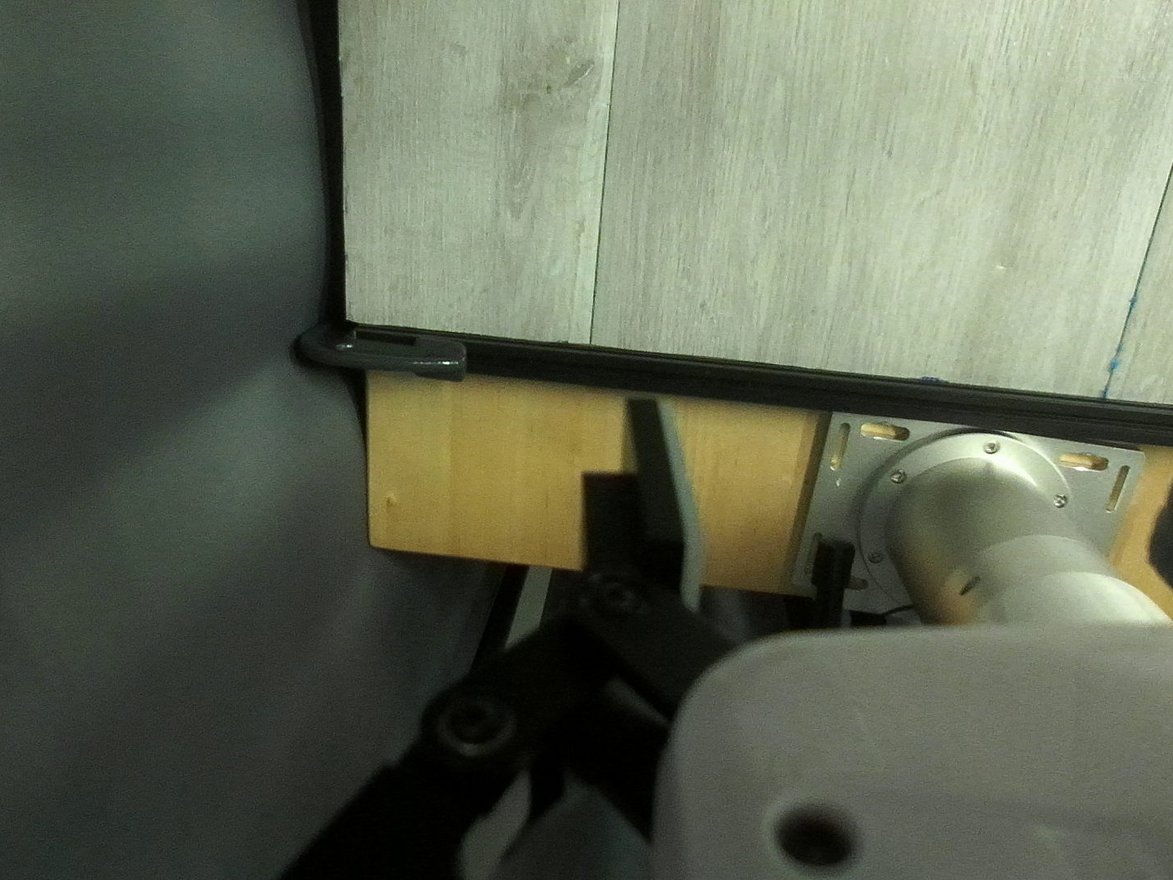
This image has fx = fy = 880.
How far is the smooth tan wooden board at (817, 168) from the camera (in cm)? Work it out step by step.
Real size: about 30.3 cm
Edge pixels: (608, 151), (1160, 197)
Size in the image = sqrt((1160 - 608)^2 + (197 - 151)^2) = 554 px
Depth = focal length * real size / size in the image = 880 * 30.3 / 554 = 48.1 cm
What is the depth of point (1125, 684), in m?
0.076
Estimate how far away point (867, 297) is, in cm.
51.5
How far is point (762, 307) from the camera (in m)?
0.524
